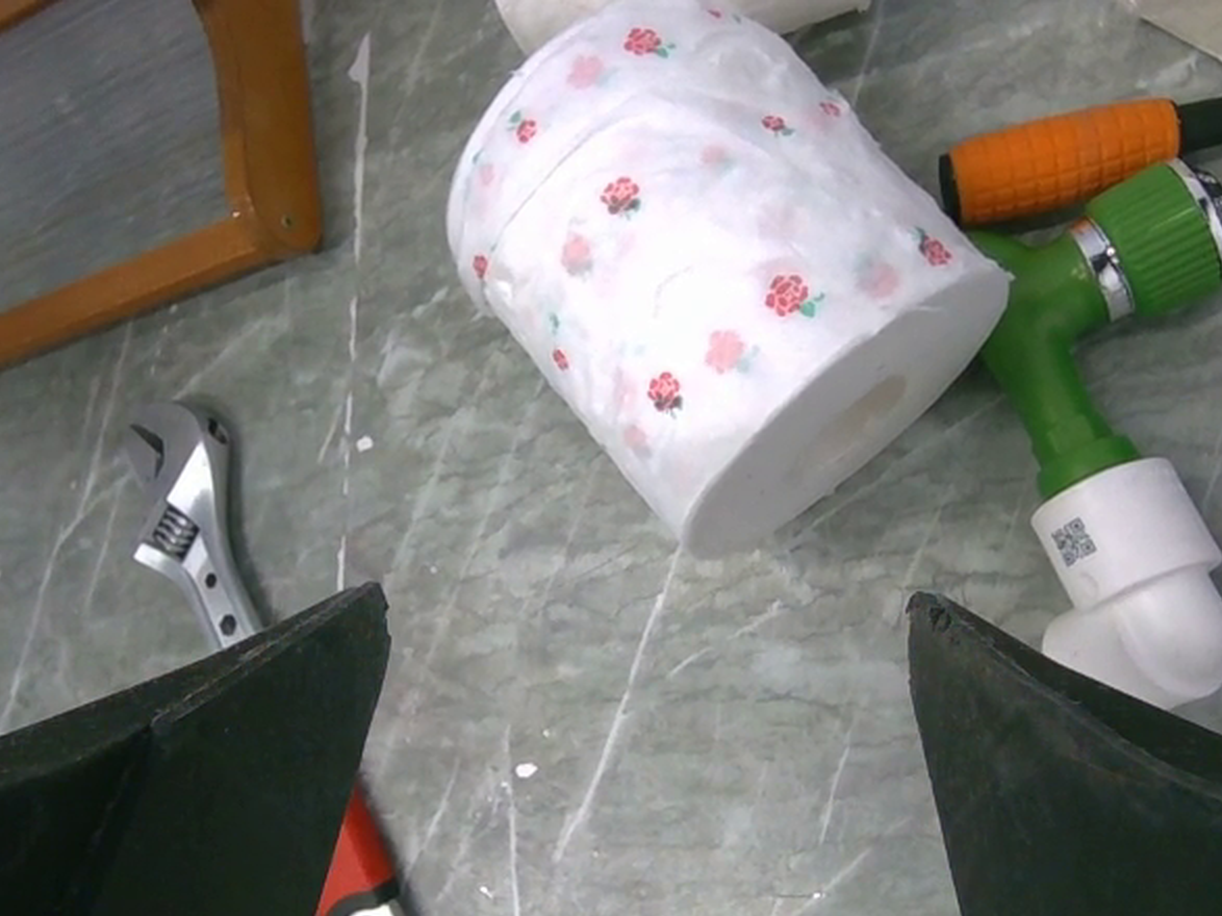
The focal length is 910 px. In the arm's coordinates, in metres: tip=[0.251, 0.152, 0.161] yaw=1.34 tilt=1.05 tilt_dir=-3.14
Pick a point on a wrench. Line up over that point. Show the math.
Wrench: at (175, 442)
Where the gripper would land: (835, 613)
Gap right in the picture ≈ -0.269 m
Gap up in the picture ≈ 0.070 m
Picture right, in the arm's axes = (cos(yaw), sin(yaw)) = (cos(1.34), sin(1.34)) = (0.229, 0.973)
Picture up, in the arm's axes = (-sin(yaw), cos(yaw)) = (-0.973, 0.229)
Move = gap right · picture right + gap up · picture up = -0.269 · (0.229, 0.973) + 0.070 · (-0.973, 0.229) = (-0.130, -0.246) m
Goal = tip + move = (0.251, 0.152) + (-0.130, -0.246) = (0.121, -0.094) m
Length of the move = √((-0.130)² + (-0.246)²) = 0.278 m
Lined up already (within 0.02 m)? 0.278 ≥ 0.02, so no
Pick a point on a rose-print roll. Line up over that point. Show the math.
Rose-print roll: at (740, 290)
Where the gripper would land: (835, 613)
Gap right in the picture ≈ 0.003 m
Gap up in the picture ≈ 0.071 m
Picture right, in the arm's axes = (cos(yaw), sin(yaw)) = (cos(1.34), sin(1.34)) = (0.229, 0.973)
Picture up, in the arm's axes = (-sin(yaw), cos(yaw)) = (-0.973, 0.229)
Move = gap right · picture right + gap up · picture up = 0.003 · (0.229, 0.973) + 0.071 · (-0.973, 0.229) = (-0.068, 0.019) m
Goal = tip + move = (0.251, 0.152) + (-0.068, 0.019) = (0.183, 0.171) m
Length of the move = √((-0.068)² + 0.019²) = 0.071 m
Lined up already (within 0.02 m)? 0.071 ≥ 0.02, so no
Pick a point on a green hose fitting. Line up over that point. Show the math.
Green hose fitting: at (1139, 259)
Where the gripper would land: (835, 613)
Gap right in the picture ≈ 0.090 m
Gap up in the picture ≈ 0.092 m
Picture right, in the arm's axes = (cos(yaw), sin(yaw)) = (cos(1.34), sin(1.34)) = (0.229, 0.973)
Picture up, in the arm's axes = (-sin(yaw), cos(yaw)) = (-0.973, 0.229)
Move = gap right · picture right + gap up · picture up = 0.090 · (0.229, 0.973) + 0.092 · (-0.973, 0.229) = (-0.069, 0.109) m
Goal = tip + move = (0.251, 0.152) + (-0.069, 0.109) = (0.182, 0.261) m
Length of the move = √((-0.069)² + 0.109²) = 0.129 m
Lined up already (within 0.02 m)? 0.129 ≥ 0.02, so no
